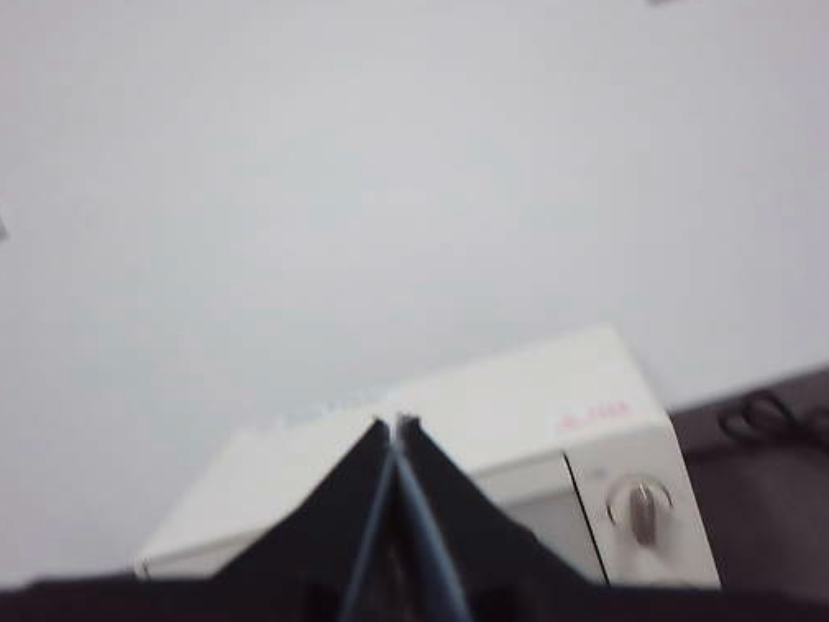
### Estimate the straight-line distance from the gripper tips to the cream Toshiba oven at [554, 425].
about 358 millimeters

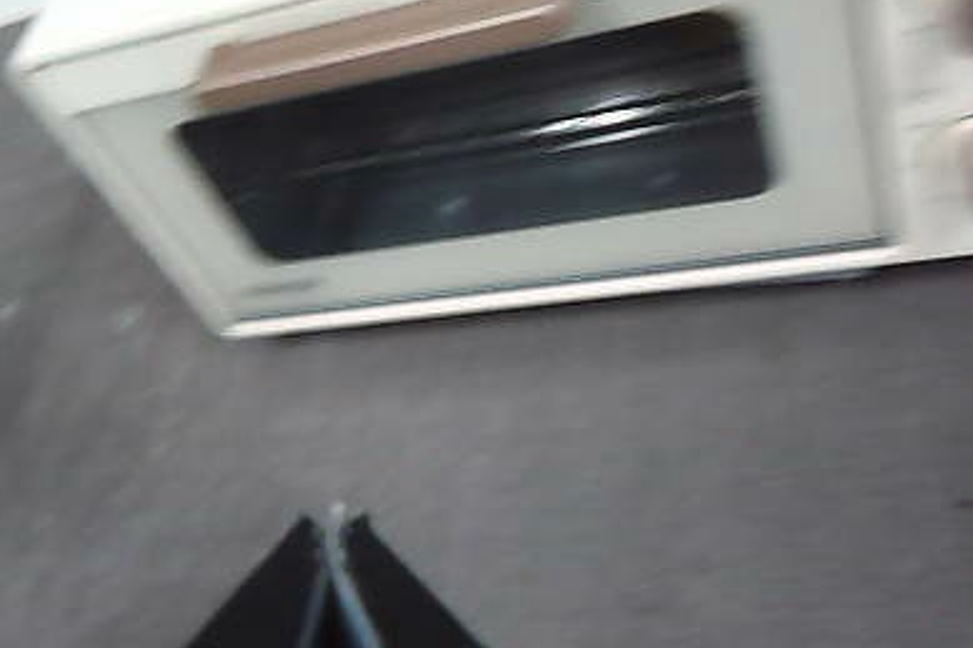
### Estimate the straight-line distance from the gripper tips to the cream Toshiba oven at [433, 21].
about 258 millimeters

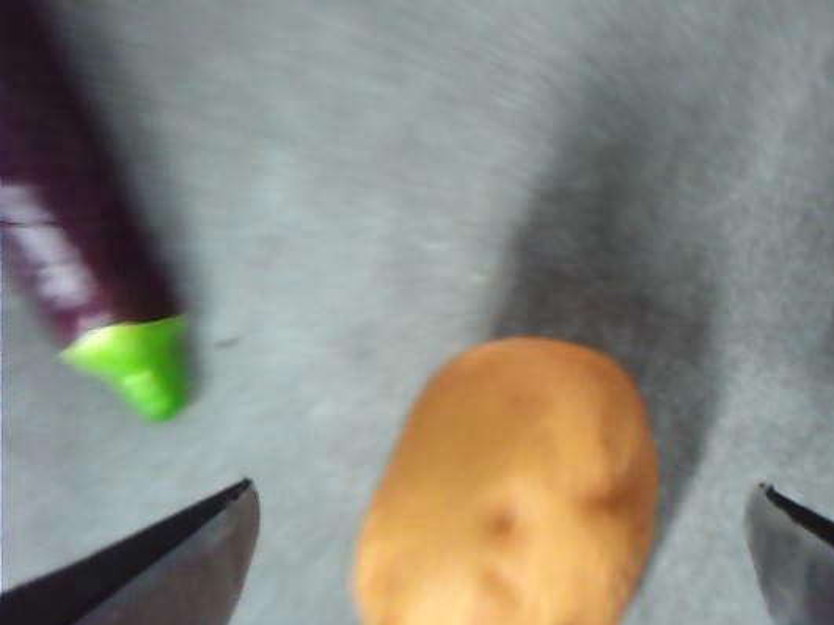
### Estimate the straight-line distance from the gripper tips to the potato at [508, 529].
about 7 millimeters

